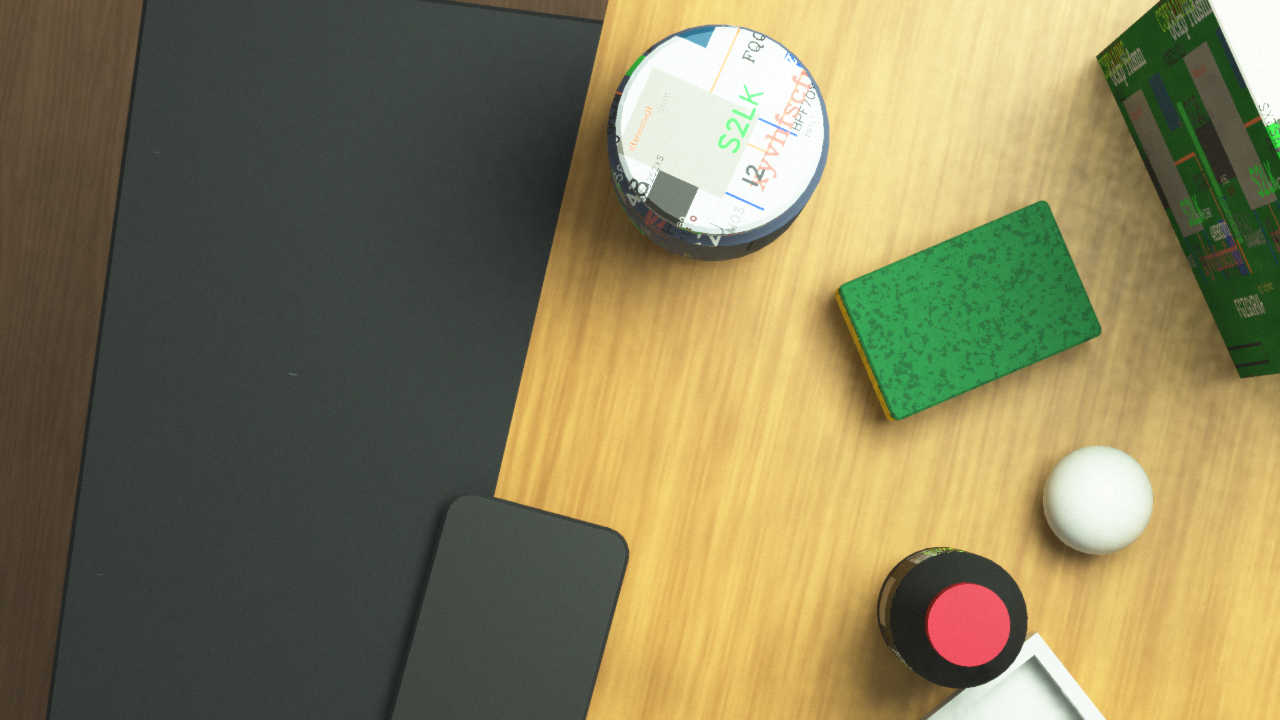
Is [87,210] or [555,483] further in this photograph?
[87,210]

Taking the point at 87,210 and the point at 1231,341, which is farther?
the point at 87,210

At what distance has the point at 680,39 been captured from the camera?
1.177m

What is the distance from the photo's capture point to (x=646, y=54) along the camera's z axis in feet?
3.922

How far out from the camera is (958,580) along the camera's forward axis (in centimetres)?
119.5

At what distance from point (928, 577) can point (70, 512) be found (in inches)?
43.99

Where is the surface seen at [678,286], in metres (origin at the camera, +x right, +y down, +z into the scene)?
(0.015, -0.029, 1.291)

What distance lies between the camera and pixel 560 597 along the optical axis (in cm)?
127.9

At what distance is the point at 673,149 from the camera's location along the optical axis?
117.5cm

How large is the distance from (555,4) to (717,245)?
1.044m

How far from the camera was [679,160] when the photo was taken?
1.175 m

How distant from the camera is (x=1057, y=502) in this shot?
1.255 meters

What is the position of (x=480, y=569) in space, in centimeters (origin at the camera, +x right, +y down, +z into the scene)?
(-6.3, 8.3, 128.0)

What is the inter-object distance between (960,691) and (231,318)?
0.325 metres

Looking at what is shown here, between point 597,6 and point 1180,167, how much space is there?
40.60 inches

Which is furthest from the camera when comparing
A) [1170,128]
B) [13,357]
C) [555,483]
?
[13,357]

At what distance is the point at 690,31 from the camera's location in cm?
117.8
